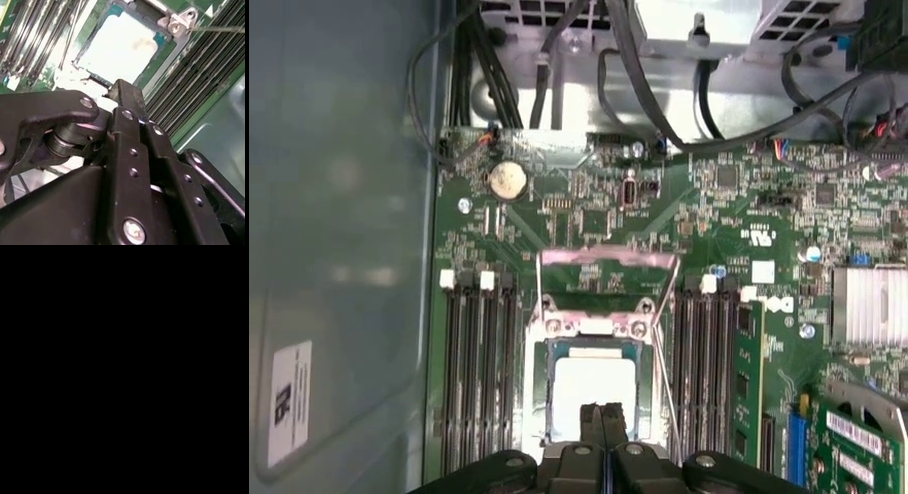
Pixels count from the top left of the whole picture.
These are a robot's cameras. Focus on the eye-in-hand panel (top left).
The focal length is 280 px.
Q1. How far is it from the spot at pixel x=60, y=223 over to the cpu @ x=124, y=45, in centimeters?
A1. 15.7 centimeters

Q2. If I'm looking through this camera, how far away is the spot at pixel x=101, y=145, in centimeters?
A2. 11.4 centimeters

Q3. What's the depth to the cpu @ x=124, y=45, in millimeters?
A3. 199 millimeters

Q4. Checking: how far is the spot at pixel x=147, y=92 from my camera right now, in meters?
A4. 0.227 meters

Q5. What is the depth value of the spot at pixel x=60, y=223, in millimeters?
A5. 63 millimeters

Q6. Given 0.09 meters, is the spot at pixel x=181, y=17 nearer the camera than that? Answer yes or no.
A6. no

